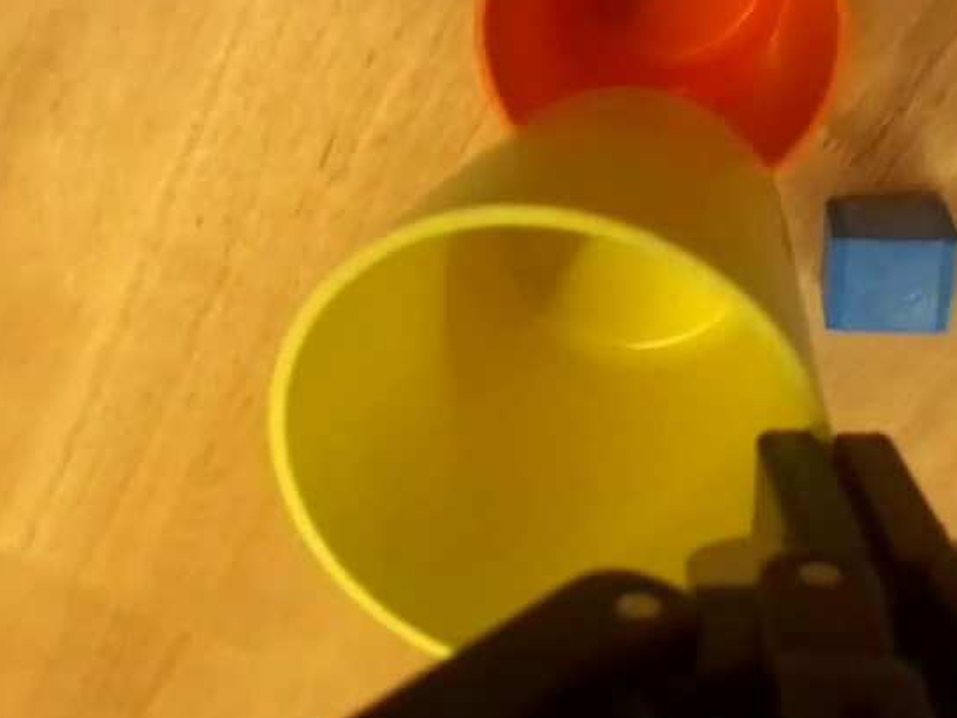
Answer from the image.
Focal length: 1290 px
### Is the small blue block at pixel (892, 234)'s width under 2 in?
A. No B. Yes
B

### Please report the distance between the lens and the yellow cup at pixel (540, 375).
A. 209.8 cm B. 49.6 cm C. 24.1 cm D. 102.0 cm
C

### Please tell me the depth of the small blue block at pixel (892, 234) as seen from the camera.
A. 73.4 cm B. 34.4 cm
B

